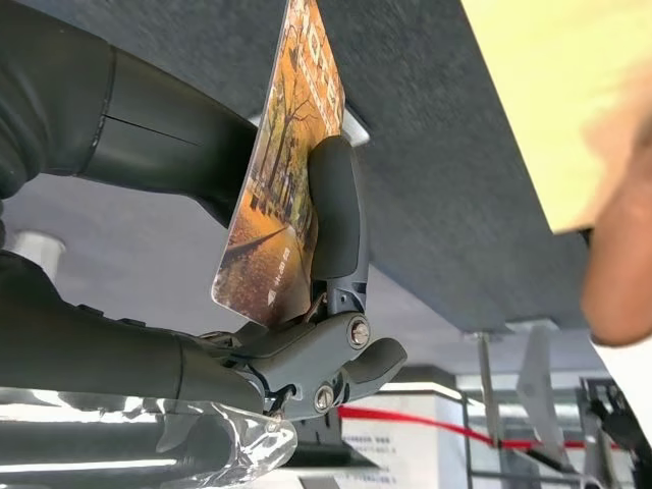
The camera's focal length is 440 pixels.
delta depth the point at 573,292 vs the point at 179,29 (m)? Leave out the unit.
1.58
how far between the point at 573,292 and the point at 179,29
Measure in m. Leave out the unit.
2.64
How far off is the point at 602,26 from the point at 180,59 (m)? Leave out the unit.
1.23
